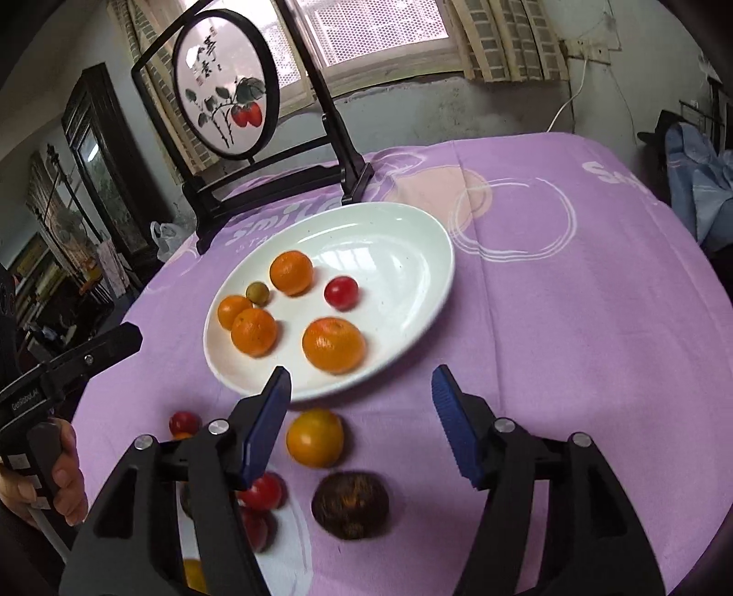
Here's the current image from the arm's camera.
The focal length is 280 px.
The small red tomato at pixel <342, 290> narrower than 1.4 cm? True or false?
False
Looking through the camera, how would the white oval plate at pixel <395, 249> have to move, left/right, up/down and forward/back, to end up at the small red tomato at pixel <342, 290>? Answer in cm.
5.1 cm left, then 4.5 cm down, then 5.1 cm back
